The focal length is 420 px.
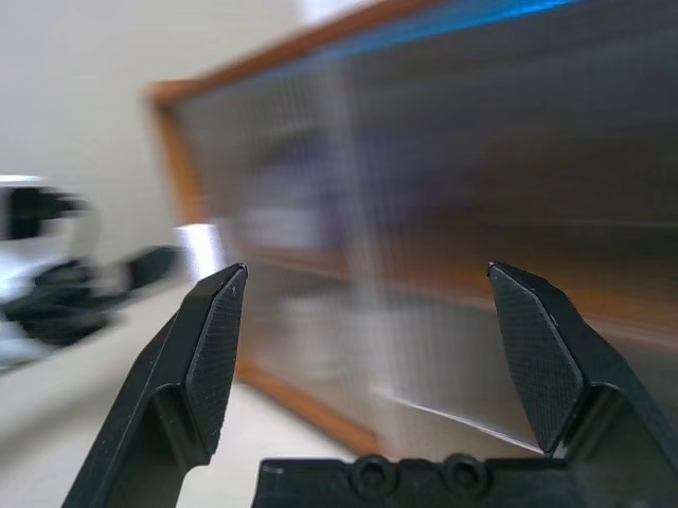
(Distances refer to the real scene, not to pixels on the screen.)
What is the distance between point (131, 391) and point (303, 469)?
3.0cm

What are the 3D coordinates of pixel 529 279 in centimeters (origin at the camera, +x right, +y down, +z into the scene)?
(4.4, 0.6, 9.3)

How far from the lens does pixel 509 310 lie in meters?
0.098

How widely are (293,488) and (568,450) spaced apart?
0.047m

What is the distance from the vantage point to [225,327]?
88mm

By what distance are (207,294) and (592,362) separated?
0.073m

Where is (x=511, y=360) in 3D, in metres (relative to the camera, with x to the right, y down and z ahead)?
(0.040, 0.024, 0.094)

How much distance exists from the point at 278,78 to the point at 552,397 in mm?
227

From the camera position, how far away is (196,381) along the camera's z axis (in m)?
0.070

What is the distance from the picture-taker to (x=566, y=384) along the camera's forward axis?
0.070 metres

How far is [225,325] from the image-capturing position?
0.089 meters

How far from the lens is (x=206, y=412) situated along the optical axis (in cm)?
7.4

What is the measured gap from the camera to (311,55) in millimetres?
221

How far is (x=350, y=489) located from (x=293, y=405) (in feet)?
1.093

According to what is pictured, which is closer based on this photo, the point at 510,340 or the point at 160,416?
the point at 160,416

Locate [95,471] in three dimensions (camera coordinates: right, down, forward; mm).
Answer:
(-33, 30, 57)

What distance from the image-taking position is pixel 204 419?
7.3 centimetres

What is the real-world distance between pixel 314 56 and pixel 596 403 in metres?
0.207

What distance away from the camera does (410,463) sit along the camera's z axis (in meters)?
0.065
